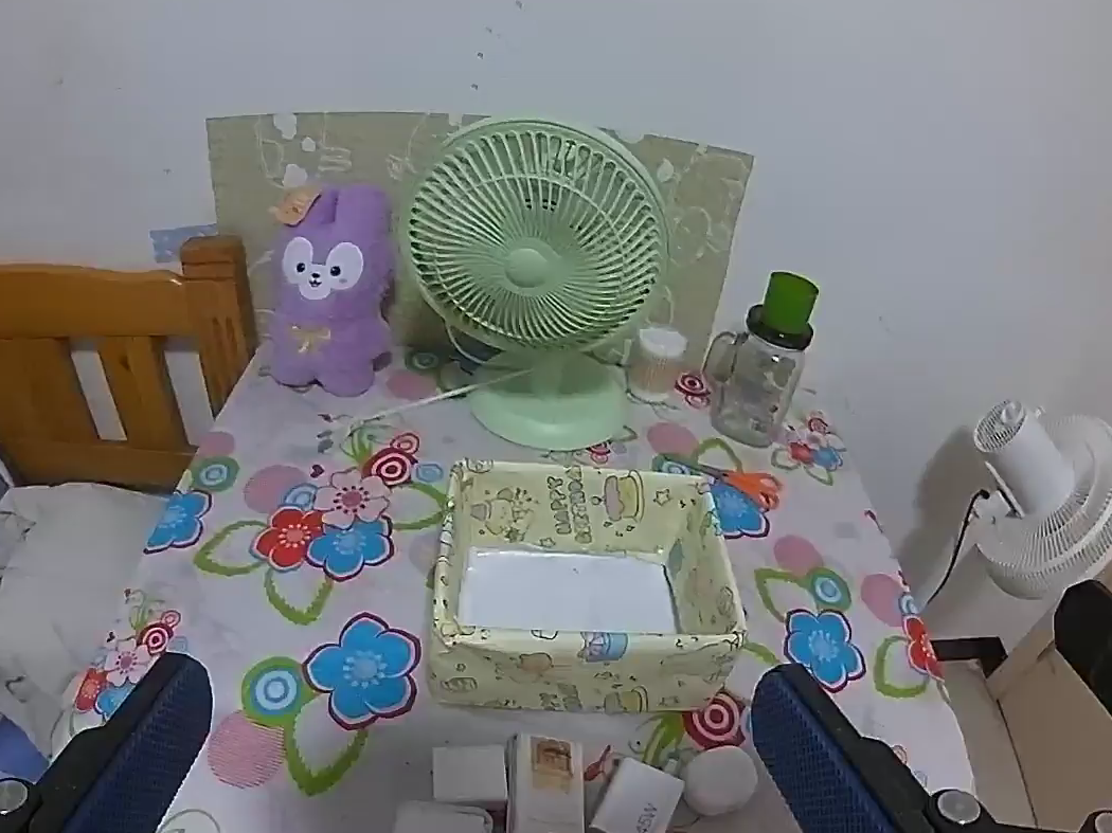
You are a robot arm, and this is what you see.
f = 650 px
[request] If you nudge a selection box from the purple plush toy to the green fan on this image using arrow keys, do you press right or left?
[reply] right
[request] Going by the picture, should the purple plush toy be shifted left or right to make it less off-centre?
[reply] right
